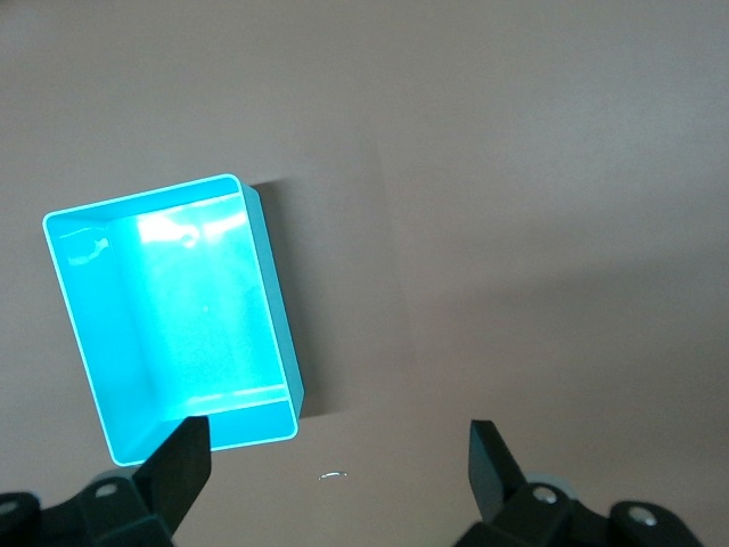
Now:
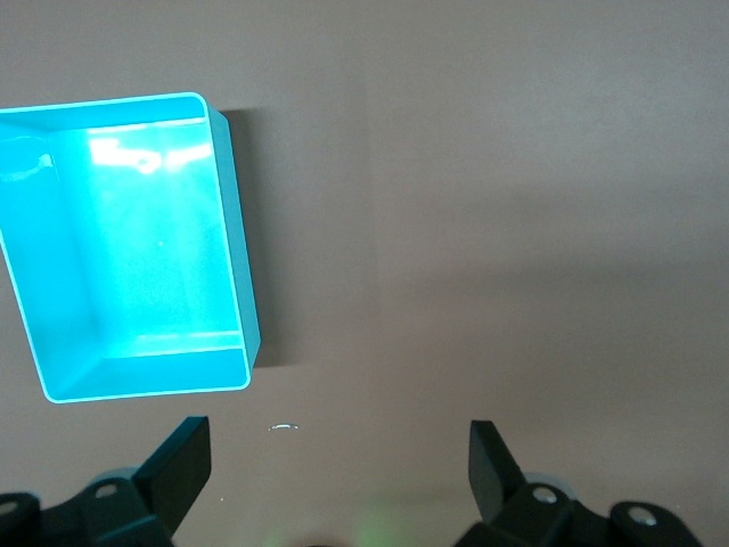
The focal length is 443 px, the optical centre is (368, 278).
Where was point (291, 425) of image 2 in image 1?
[340, 473]
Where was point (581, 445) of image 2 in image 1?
[635, 470]
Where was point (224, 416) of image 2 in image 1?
[277, 468]
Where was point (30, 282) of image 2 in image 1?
[95, 355]
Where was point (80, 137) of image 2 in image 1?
[132, 222]
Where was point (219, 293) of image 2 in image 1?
[262, 349]
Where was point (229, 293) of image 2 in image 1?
[271, 348]
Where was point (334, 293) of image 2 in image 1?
[368, 339]
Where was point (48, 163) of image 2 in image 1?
[105, 245]
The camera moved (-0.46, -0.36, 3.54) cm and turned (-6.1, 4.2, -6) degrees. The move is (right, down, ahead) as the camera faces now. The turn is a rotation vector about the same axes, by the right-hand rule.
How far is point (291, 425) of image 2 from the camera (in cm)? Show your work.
In image 1: (340, 473)
Lens distortion: small
Without the rotation = (340, 473) rotated by (6.1, -4.2, 6) degrees = (292, 415)
Parallax in y = 415 - 425 = -10 px
Pixels from centre = 415 - 278 = 137 px
Depth = (focal length * move down - pixels from centre * move ahead) / parallax = (443 * (-0.36) - 137 * 3.54) / (-10) = (-159.48 - 484.98) / (-10) = -644.46 / (-10) = 64.4 cm
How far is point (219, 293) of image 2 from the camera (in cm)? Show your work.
In image 1: (262, 349)
Lens distortion: small
Without the rotation = (262, 349) rotated by (6.1, -4.2, 6) degrees = (224, 289)
Parallax in x = 224 - 219 = 5 px, too small to triangulate
Depth ≈ 58.9 cm
